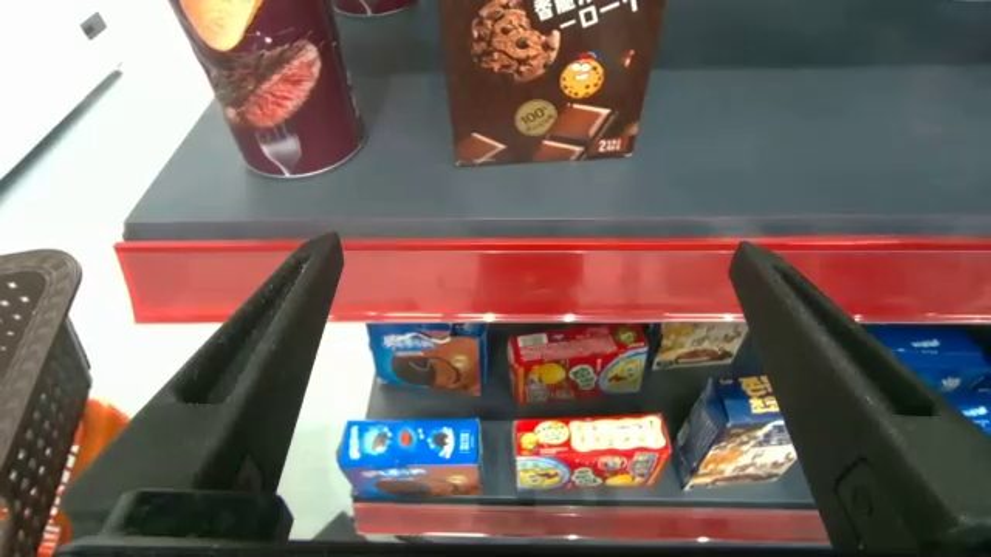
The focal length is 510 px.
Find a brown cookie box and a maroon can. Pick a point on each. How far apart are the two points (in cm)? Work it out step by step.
Brown cookie box: at (552, 70), depth: about 20.9 cm
Maroon can: at (279, 78), depth: about 20.9 cm
Offset in the image plane: about 11.3 cm
Depth offset = 20.9 - 20.9 = 0.0 cm
Straight-line distance = sqrt(offset in the image plane^2 + depth offset^2) = sqrt(11.3^2 + 0.0^2) = 11.3 cm
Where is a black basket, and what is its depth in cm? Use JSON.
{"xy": [31, 386], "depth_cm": 25.3}
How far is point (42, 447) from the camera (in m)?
0.27
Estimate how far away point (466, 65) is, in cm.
20.7
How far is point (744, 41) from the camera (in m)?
0.31
